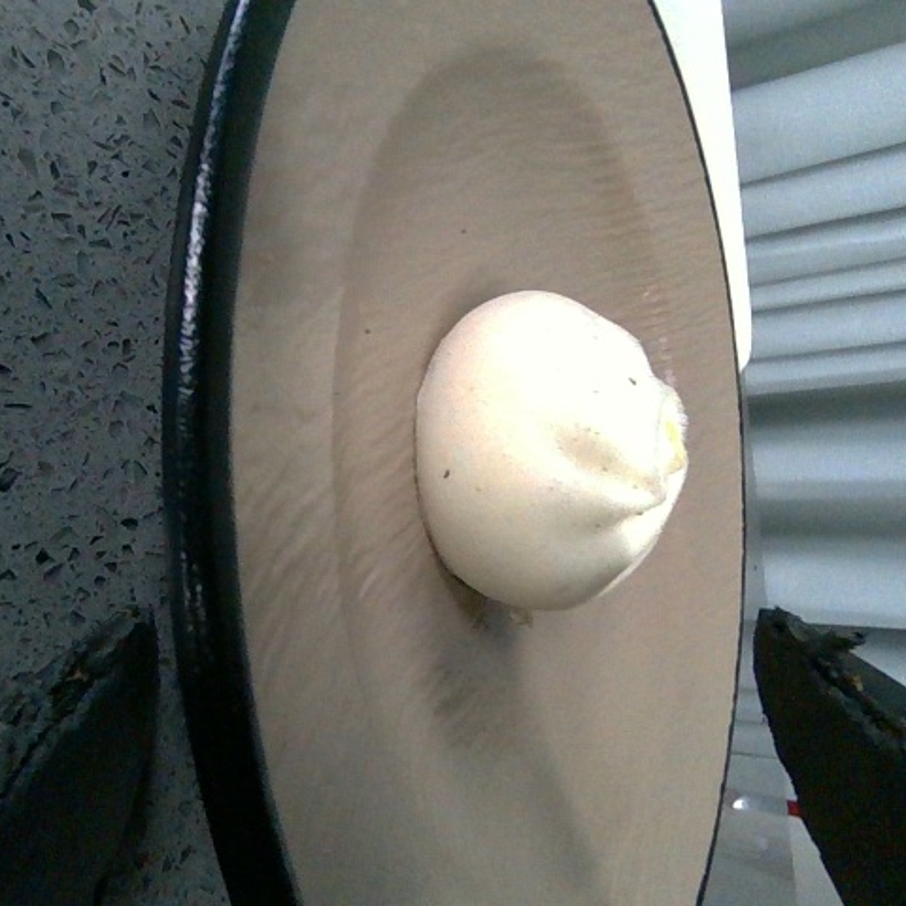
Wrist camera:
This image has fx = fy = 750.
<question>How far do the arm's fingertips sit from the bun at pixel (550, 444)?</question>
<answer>Looks like 3.3 centimeters.</answer>
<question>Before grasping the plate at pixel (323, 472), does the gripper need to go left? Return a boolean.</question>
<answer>true</answer>
